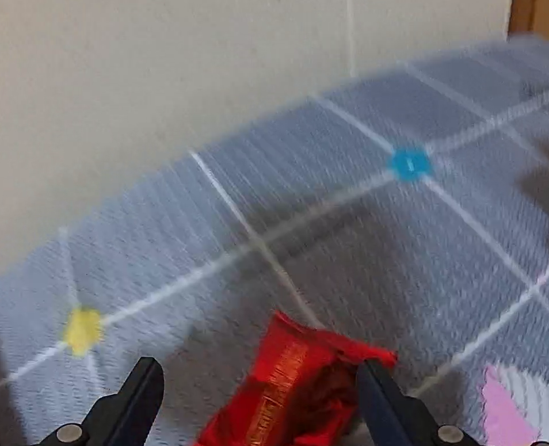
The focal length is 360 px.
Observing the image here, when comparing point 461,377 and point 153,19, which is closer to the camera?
point 461,377

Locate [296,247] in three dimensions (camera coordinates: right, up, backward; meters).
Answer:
(0.011, -0.013, -0.183)

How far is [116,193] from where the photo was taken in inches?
9.09

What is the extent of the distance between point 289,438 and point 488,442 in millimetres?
88

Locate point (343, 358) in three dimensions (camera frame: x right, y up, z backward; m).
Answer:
(0.028, -0.053, -0.129)

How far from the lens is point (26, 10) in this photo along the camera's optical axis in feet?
0.550

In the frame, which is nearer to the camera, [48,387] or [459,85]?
[48,387]

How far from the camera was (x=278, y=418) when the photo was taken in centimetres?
11.8

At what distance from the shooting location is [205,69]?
28.8cm

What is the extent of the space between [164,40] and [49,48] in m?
0.092

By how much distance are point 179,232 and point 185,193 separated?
0.106 feet

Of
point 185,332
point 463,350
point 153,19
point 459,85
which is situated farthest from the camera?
point 459,85

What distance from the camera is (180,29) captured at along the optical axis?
25.1cm

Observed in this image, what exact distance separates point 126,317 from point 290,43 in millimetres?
290

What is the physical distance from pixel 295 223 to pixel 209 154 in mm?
89

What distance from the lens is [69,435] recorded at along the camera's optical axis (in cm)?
6.4

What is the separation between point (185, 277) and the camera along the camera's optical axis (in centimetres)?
17.9

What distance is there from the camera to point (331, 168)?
8.61 inches

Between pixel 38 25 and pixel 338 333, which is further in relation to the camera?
pixel 38 25

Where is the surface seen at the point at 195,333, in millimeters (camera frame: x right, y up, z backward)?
(-37, -52, -158)

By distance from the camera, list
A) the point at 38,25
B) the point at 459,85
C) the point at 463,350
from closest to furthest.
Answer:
the point at 463,350 < the point at 38,25 < the point at 459,85

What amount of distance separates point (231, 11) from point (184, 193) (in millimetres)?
173

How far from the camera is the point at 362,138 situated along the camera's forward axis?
235 mm
